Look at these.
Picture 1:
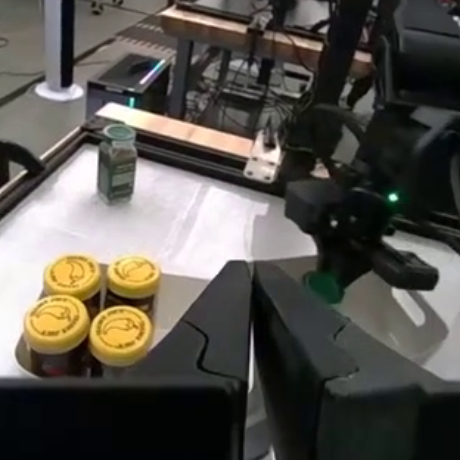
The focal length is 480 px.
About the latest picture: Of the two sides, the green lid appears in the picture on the right.
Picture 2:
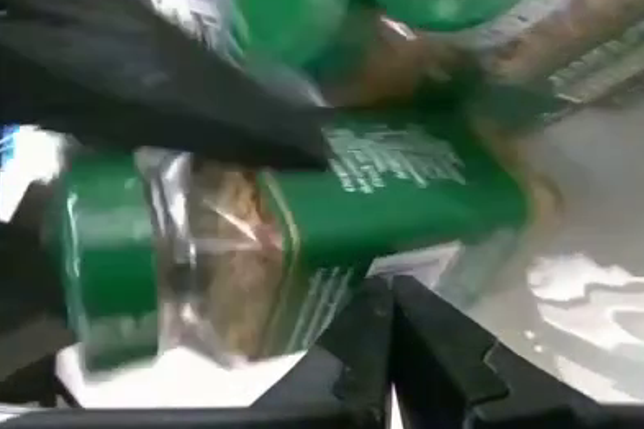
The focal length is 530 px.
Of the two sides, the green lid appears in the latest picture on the left.
